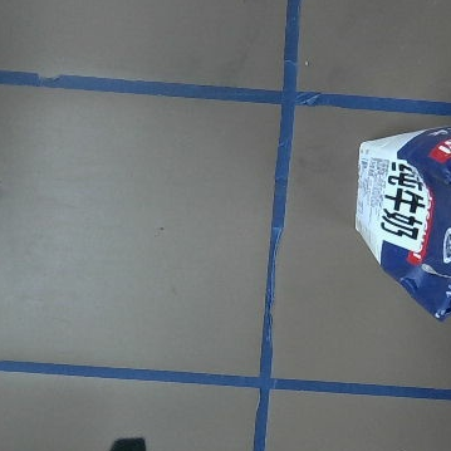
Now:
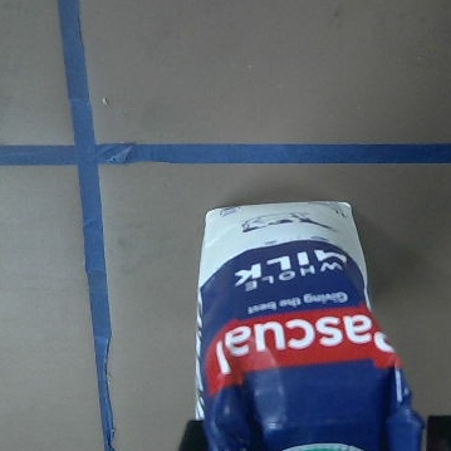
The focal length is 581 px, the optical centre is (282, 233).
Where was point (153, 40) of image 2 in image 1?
[343, 27]
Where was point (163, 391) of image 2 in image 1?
[313, 271]
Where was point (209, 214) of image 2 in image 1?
[362, 144]
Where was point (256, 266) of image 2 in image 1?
[442, 130]
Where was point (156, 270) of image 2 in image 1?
[321, 181]
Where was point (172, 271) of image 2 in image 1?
[332, 183]
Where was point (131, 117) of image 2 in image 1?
[321, 75]
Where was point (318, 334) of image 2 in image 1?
out of view
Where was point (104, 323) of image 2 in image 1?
[280, 217]
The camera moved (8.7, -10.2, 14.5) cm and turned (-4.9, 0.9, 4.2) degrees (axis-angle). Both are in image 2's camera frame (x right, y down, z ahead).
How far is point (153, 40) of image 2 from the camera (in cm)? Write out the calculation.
Match in image 1: (343, 27)
Lens distortion: small
With the camera's turn undone = (343, 27) rotated by (4.9, -0.9, -4.2) degrees = (318, -34)
Parallax in x = 318 - 153 = 165 px
Pixels from centre = 318 - 282 = 36 px
Depth = (focal length · move right - pixels from centre · move ahead) / parallax = (581 · 8.7 - 36 · 14.5) / 165 = (5054.7 - 522) / 165 = 4532.7 / 165 = 27.5 cm
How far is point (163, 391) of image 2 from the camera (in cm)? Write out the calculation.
Match in image 1: (313, 271)
Lens distortion: small
With the camera's turn undone = (313, 271) rotated by (4.9, -0.9, -4.2) degrees = (305, 219)
Parallax in y = 219 - 391 = -172 px
Pixels from centre = 219 - 233 = -14 px
Depth = (focal length · move down - pixels from centre · move ahead) / parallax = (581 · (-10.2) - (-14) · 14.5) / (-172) = (-5926.2 - (-203)) / (-172) = -5723.2 / (-172) = 33.3 cm
